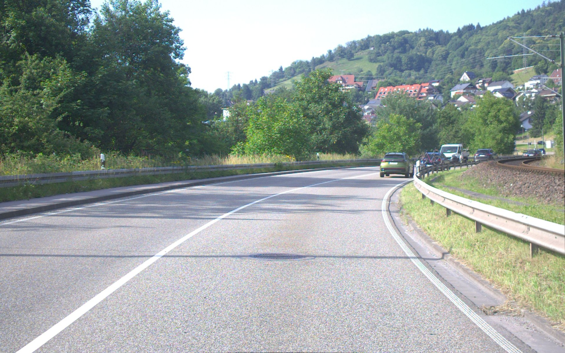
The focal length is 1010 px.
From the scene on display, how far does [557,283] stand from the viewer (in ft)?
34.7

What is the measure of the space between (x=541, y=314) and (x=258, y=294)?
312 cm

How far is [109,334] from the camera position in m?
8.69

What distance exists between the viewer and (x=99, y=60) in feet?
144

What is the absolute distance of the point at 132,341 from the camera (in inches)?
325

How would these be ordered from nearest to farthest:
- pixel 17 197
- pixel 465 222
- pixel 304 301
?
1. pixel 304 301
2. pixel 465 222
3. pixel 17 197

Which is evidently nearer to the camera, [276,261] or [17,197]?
[276,261]

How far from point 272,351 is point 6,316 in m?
2.82

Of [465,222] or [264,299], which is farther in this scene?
[465,222]

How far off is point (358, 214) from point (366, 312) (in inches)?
600

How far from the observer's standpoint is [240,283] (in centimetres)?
1201

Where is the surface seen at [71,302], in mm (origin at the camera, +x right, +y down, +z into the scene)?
(-2125, 1309, 10273)

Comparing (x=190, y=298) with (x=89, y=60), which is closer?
(x=190, y=298)

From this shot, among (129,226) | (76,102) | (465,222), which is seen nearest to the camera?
(465,222)

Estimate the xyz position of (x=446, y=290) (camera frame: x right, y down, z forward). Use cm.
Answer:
(194, 137, 1179)

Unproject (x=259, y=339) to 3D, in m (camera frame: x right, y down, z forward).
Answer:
(-0.18, 1.38, 8.39)

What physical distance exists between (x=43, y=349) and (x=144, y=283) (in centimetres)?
388

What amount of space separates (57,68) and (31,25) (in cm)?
212

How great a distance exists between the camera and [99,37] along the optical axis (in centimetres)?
4335

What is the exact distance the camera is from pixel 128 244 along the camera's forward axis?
16.5 m

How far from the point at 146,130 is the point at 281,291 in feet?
127

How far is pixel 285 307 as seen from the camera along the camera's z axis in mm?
10252

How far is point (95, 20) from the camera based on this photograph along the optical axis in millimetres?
44470
